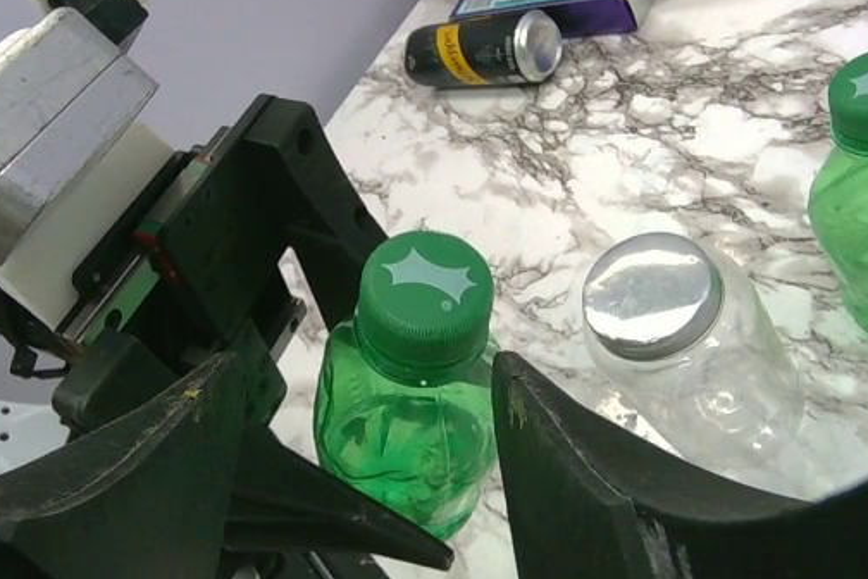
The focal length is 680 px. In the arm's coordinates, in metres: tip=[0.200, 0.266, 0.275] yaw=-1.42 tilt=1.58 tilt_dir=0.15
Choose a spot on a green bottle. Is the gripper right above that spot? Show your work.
Green bottle: at (402, 424)
Going straight down, the gripper lands at: (407, 399)
Error right in the picture ~ -0.012 m
Error up in the picture ~ 0.004 m
Picture right, in the arm's axes = (cos(yaw), sin(yaw)) = (cos(-1.42), sin(-1.42)) = (0.150, -0.989)
Picture up, in the arm's axes = (-sin(yaw), cos(yaw)) = (0.989, 0.150)
Move = error right * picture right + error up * picture up = -0.012 * (0.150, -0.989) + 0.004 * (0.989, 0.150) = (0.002, 0.012) m
New position = tip + move = (0.200, 0.266) + (0.002, 0.012) = (0.202, 0.278) m
Length of the move = sqrt(0.002**2 + 0.012**2) = 0.012 m
Lined up (within 0.02 m)? 0.012 < 0.02, so yes
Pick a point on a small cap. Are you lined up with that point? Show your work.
Small cap: at (651, 302)
Going straight down, the gripper lands at: (407, 399)
Error right in the picture ~ 0.039 m
Error up in the picture ~ 0.082 m
Picture right, in the arm's axes = (cos(yaw), sin(yaw)) = (cos(-1.42), sin(-1.42)) = (0.150, -0.989)
Picture up, in the arm's axes = (-sin(yaw), cos(yaw)) = (0.989, 0.150)
Move = error right * picture right + error up * picture up = 0.039 * (0.150, -0.989) + 0.082 * (0.989, 0.150) = (0.087, -0.026) m
New position = tip + move = (0.200, 0.266) + (0.087, -0.026) = (0.287, 0.240) m
Length of the move = sqrt(0.087**2 + (-0.026)**2) = 0.091 m
Lined up (within 0.02 m)? 0.091 >= 0.02, so no
